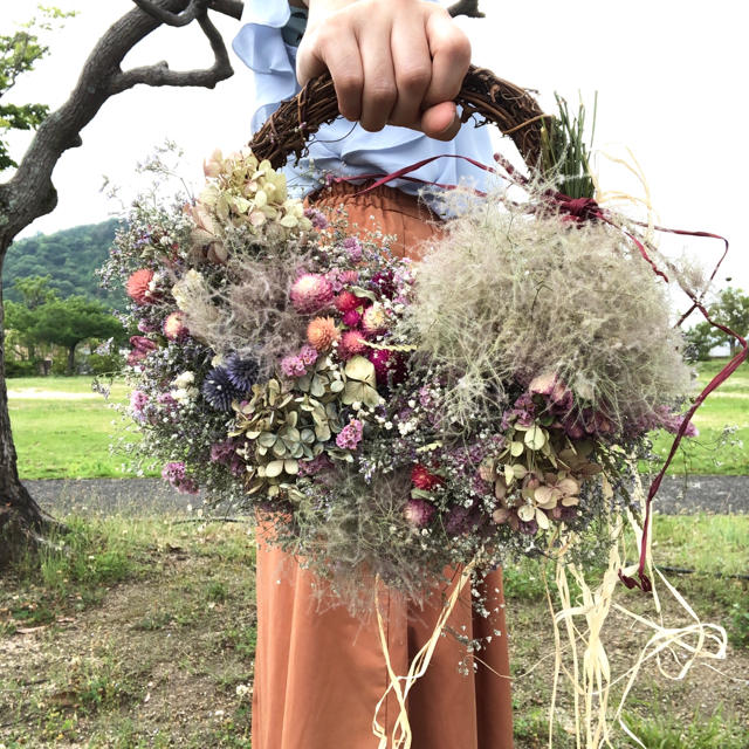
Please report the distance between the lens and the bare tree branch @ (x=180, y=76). Close to 4.31 meters.
